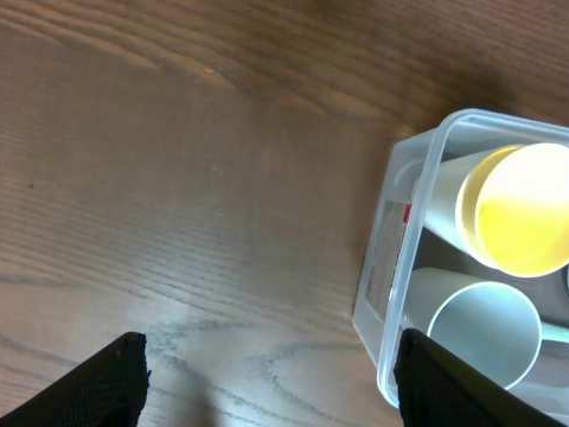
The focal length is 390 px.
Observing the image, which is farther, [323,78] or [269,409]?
[269,409]

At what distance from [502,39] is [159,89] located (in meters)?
0.282

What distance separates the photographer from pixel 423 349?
0.268ft

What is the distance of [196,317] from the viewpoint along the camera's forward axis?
1.045 ft

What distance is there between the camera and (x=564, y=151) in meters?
0.223

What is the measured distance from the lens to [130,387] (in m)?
0.084

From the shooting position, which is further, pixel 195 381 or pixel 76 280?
pixel 195 381

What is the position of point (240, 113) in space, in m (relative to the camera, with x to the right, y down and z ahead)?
(-0.036, -0.080, 0.305)

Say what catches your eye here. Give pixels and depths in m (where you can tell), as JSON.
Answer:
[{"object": "yellow cup", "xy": [528, 208], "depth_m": 0.241}, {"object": "container", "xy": [392, 237]}]

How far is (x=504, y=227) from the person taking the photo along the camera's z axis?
241 mm

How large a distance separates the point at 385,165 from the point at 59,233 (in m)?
0.270

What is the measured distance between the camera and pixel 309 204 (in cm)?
32.0

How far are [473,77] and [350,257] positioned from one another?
181 mm

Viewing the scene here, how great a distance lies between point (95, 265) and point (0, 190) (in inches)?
3.67

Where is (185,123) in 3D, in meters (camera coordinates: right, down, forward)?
(-0.079, -0.071, 0.301)

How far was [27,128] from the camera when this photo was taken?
28.7 cm

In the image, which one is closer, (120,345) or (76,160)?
(120,345)

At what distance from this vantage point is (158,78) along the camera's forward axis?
11.62 inches
